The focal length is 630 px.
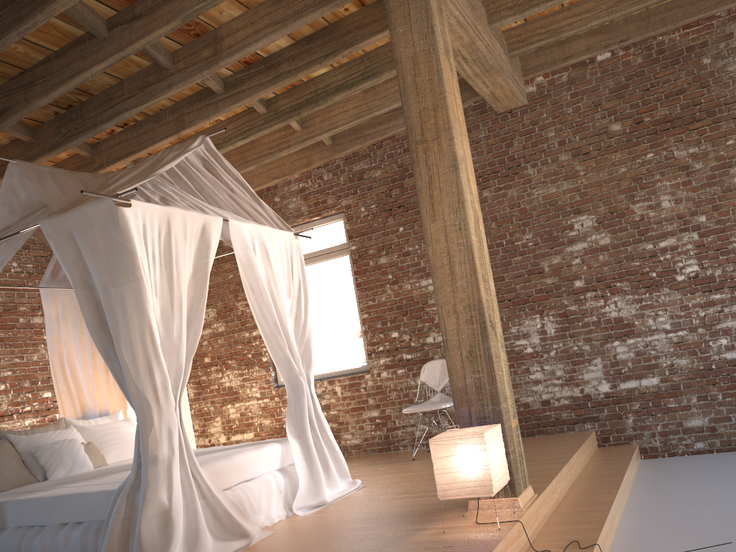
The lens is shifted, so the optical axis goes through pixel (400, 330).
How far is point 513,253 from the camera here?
6169mm

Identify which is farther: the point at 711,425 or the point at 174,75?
the point at 711,425

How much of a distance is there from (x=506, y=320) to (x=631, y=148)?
6.30ft

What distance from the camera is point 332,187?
276 inches

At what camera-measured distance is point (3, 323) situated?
644 centimetres

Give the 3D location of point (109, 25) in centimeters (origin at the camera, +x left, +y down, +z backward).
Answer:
(195, -205, -425)

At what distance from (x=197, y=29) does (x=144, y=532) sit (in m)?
3.48

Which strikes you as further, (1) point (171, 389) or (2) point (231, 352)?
(2) point (231, 352)

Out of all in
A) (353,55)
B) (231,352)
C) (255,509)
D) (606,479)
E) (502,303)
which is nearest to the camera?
(255,509)

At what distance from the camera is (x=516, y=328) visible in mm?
6173

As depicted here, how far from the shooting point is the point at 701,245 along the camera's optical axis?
5.48m

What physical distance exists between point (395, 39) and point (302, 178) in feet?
11.7

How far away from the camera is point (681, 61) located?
5.52 meters

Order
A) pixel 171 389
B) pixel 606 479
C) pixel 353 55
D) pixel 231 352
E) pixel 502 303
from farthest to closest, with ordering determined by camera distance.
pixel 231 352 > pixel 502 303 > pixel 353 55 > pixel 606 479 > pixel 171 389

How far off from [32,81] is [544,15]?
13.3ft

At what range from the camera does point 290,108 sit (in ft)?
18.9

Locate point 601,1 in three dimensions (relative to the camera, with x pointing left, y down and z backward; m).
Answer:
(-1.64, -2.68, -5.16)

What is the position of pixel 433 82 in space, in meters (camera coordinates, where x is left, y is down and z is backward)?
(-0.19, -1.44, -3.68)

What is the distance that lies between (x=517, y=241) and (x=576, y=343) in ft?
3.71

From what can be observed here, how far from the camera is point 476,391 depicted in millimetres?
3609

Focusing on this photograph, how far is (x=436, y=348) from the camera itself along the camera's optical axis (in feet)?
21.4

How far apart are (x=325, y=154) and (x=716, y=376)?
451 cm

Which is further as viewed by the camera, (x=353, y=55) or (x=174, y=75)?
(x=353, y=55)
